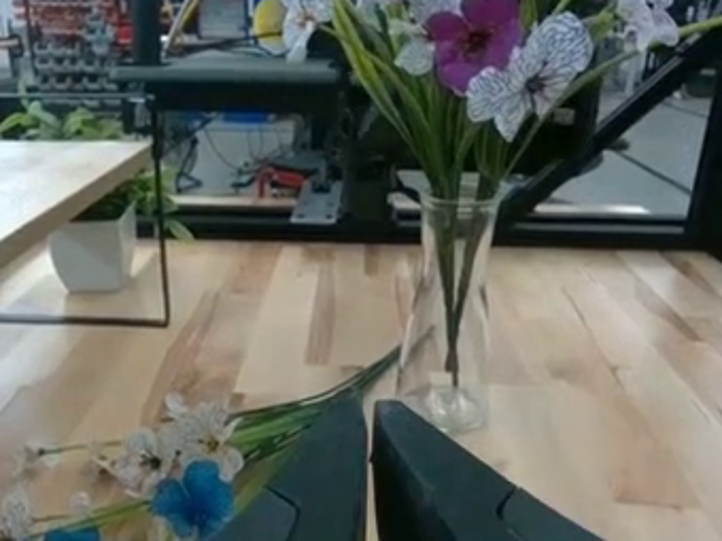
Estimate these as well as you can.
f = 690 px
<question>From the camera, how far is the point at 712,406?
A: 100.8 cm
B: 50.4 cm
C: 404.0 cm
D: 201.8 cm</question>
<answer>B: 50.4 cm</answer>
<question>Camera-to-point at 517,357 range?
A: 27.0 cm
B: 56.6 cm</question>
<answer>B: 56.6 cm</answer>
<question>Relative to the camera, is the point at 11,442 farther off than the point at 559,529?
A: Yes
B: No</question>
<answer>A: Yes</answer>
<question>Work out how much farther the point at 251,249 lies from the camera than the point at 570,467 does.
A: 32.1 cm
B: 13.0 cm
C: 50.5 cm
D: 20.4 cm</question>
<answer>A: 32.1 cm</answer>
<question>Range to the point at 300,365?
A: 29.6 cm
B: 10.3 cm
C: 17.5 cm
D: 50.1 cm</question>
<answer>D: 50.1 cm</answer>
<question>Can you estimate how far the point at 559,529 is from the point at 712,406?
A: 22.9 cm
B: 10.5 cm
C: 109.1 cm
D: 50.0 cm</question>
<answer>D: 50.0 cm</answer>
